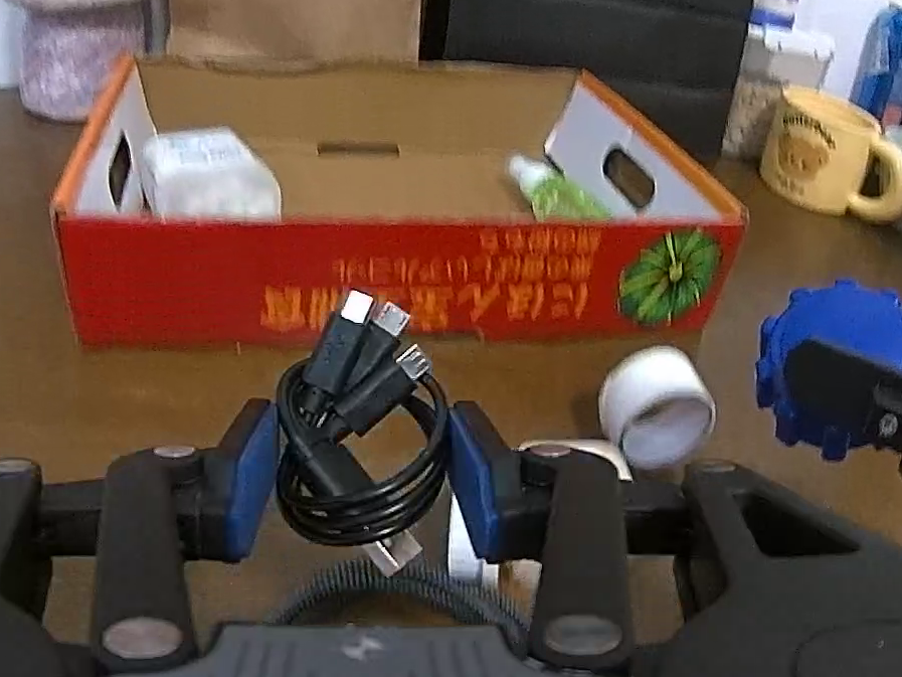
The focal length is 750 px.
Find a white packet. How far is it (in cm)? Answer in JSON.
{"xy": [209, 177], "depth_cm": 39.8}
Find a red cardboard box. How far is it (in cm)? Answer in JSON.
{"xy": [400, 268], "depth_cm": 32.6}
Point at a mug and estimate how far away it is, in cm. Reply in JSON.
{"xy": [828, 157], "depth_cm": 52.1}
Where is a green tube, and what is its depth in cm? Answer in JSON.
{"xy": [556, 192], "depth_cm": 45.8}
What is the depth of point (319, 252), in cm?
31.6
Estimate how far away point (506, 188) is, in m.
0.515
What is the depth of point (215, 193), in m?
0.397
